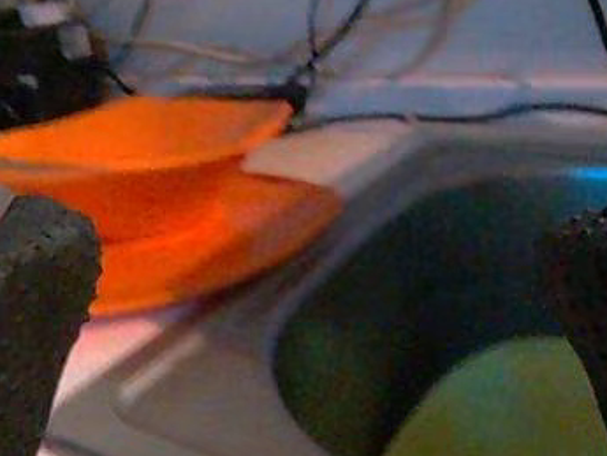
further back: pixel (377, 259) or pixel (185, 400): Pixel (377, 259).
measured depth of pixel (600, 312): 9.2 cm.
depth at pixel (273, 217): 44.4 cm.
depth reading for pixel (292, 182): 49.1 cm.
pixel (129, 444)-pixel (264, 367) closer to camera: Pixel (129, 444).
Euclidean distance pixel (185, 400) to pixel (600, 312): 21.9 cm.
